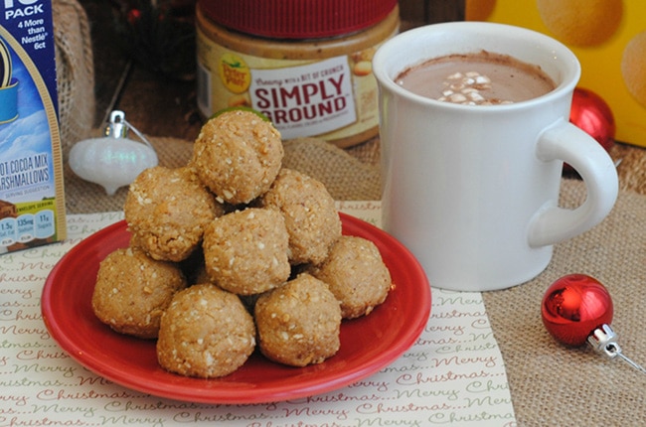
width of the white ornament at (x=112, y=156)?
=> 1.6 in
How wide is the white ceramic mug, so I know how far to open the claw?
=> 3.6 in
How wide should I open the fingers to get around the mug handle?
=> 1.5 in
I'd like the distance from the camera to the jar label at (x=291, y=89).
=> 30.5 in
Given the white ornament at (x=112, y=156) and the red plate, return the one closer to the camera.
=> the red plate
